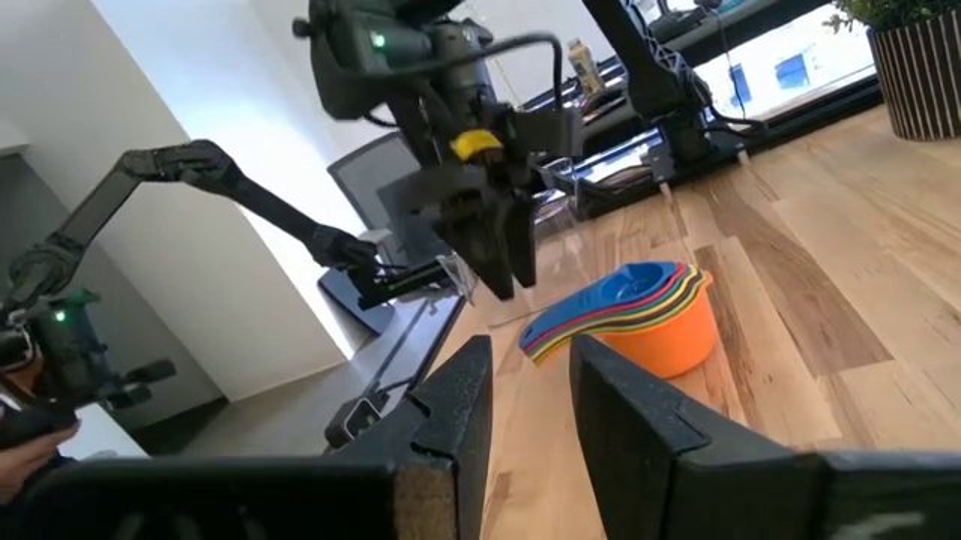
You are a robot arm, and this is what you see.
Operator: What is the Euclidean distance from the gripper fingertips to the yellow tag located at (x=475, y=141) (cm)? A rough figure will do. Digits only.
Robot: 26
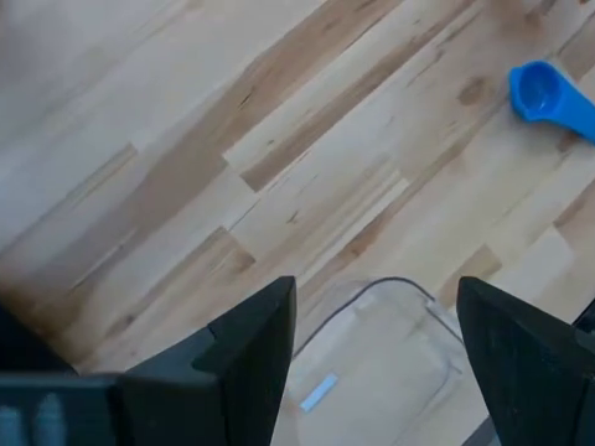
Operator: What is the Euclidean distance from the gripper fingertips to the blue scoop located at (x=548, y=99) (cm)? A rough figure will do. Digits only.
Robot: 37
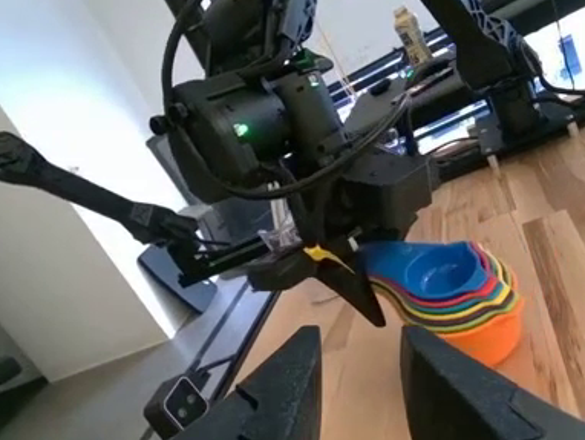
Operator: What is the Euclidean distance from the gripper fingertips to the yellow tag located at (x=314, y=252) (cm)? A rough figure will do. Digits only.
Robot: 25
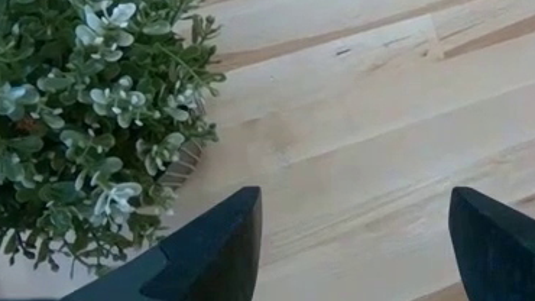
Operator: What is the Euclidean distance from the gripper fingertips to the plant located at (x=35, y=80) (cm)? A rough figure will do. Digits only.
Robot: 13
